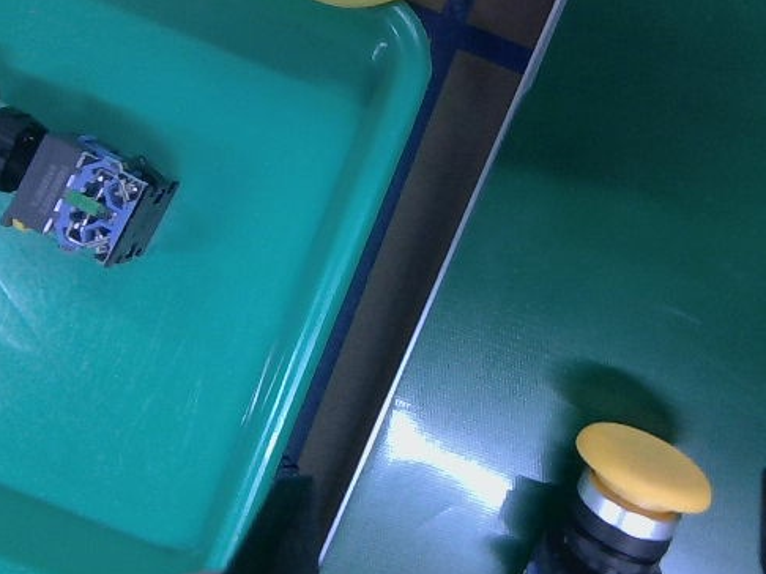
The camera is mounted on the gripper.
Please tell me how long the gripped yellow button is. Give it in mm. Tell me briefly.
The estimate for the length of the gripped yellow button is 39 mm.
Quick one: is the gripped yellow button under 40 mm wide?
Yes.
